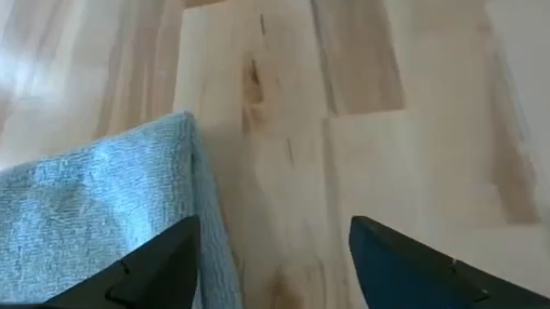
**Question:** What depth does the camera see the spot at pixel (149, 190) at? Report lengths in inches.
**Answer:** 6.4 in

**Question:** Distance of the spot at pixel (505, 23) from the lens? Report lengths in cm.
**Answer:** 19.9 cm

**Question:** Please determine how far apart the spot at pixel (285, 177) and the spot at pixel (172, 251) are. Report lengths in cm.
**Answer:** 11.2 cm

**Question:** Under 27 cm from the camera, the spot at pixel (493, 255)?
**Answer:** yes

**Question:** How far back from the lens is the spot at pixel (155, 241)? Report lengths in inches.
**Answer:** 3.2 in

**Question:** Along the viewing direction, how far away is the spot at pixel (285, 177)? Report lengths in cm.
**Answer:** 18.4 cm

